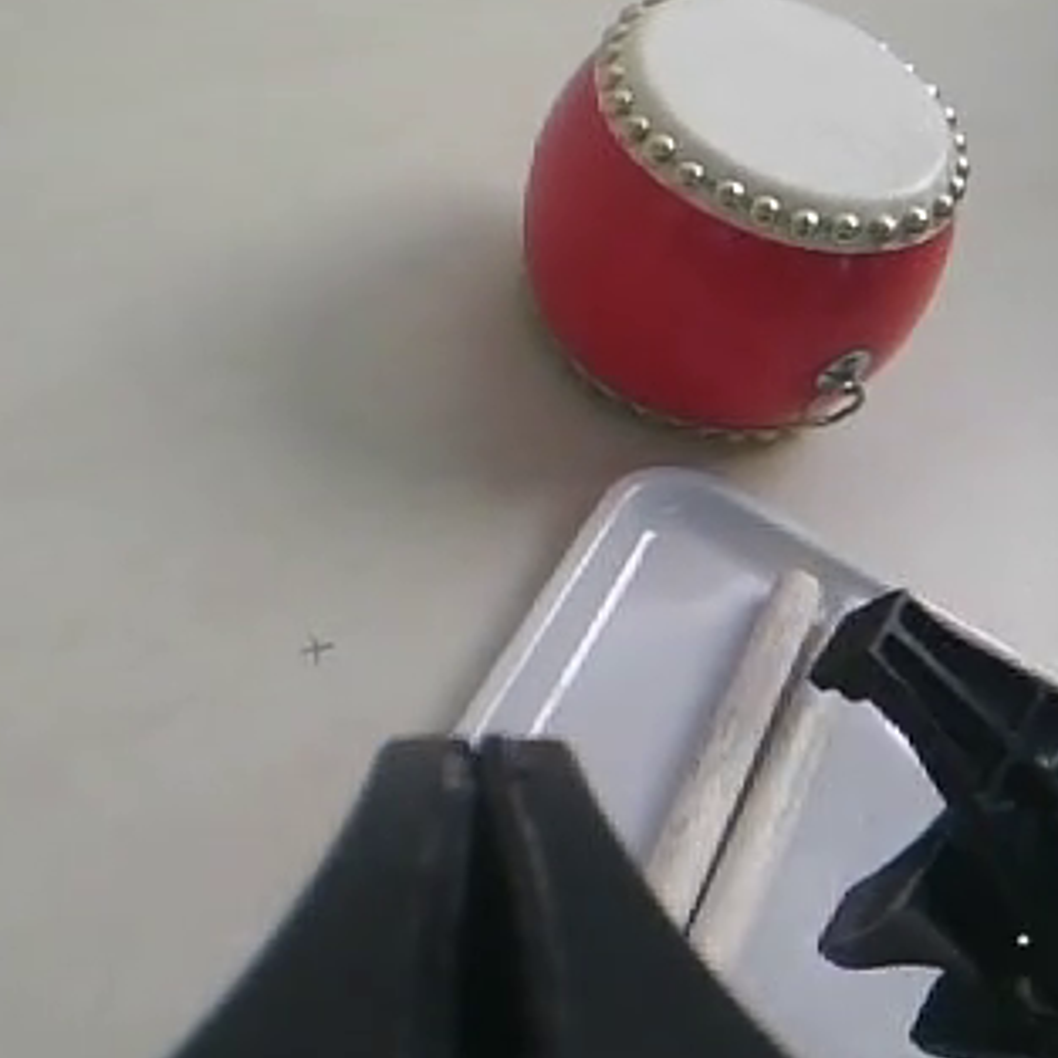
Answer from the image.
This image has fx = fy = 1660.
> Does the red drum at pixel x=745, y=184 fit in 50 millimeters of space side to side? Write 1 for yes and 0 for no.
0
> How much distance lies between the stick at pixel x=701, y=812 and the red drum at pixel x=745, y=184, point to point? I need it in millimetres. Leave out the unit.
175
